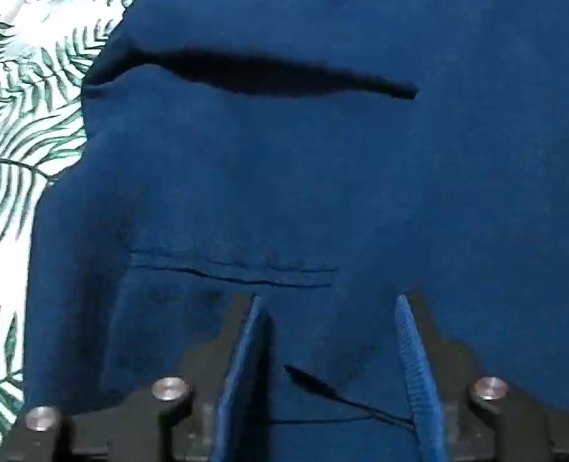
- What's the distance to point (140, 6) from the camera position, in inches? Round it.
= 8
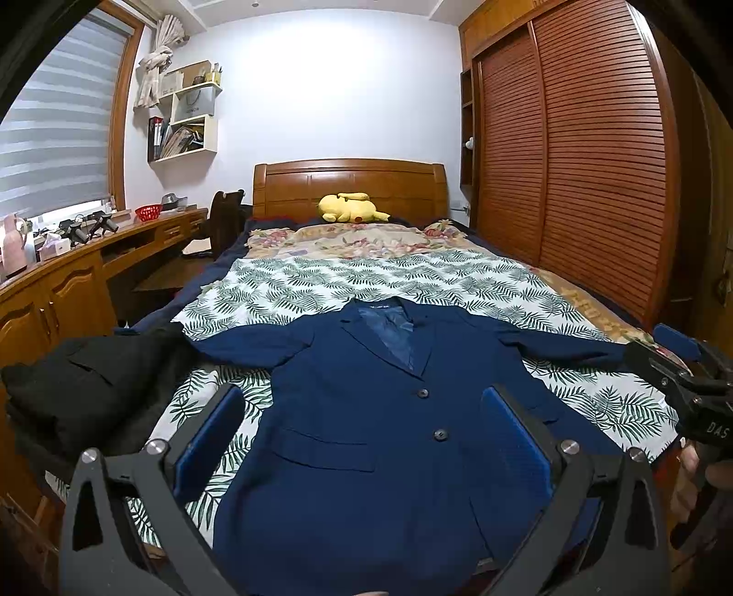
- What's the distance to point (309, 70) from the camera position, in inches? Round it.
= 63
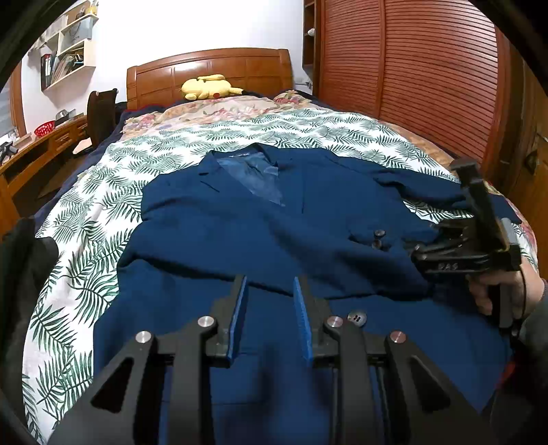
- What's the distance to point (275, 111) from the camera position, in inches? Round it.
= 42
